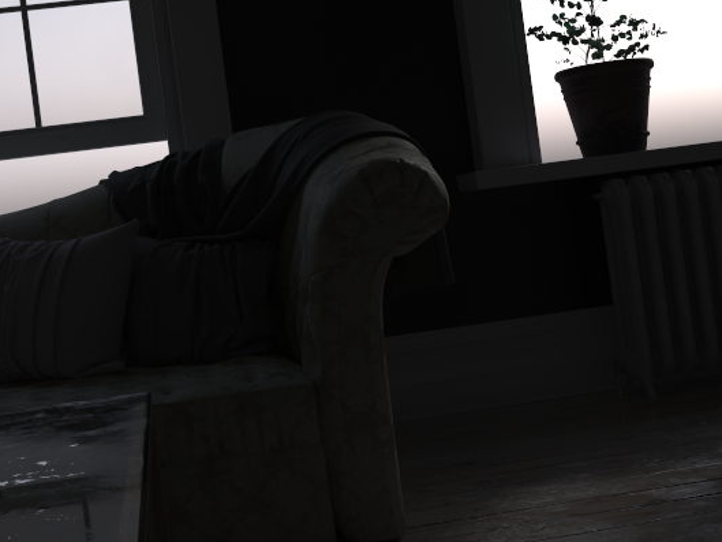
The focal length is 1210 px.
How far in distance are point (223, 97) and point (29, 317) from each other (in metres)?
1.34

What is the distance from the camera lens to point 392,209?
2.99m

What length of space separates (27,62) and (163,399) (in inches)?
77.5

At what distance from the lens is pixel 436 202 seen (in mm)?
3010

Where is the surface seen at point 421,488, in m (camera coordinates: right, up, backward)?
(0.17, -0.63, -3.57)

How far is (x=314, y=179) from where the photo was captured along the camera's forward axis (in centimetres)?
331

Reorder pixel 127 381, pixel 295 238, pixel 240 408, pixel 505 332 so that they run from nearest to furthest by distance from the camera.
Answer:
pixel 240 408 < pixel 127 381 < pixel 295 238 < pixel 505 332

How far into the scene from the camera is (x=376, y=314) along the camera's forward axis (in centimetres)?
300

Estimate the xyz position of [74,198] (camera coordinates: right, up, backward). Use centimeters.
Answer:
(-95, 24, -395)

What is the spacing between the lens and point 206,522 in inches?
116

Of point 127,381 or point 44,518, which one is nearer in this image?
point 44,518

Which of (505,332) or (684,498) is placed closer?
(684,498)

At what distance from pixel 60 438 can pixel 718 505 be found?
1913 mm

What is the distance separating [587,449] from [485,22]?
5.61ft

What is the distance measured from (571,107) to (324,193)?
1.84 meters

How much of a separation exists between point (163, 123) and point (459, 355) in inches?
57.0

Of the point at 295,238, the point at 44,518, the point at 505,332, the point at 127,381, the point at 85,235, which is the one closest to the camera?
the point at 44,518

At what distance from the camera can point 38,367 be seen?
342 centimetres

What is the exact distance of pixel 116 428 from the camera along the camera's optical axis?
166 cm

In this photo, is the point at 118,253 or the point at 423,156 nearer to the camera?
the point at 423,156

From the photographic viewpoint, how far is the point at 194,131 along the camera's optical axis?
4428 mm

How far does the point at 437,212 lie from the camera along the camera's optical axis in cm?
301

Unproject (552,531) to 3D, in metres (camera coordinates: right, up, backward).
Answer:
(0.46, -0.62, -2.96)
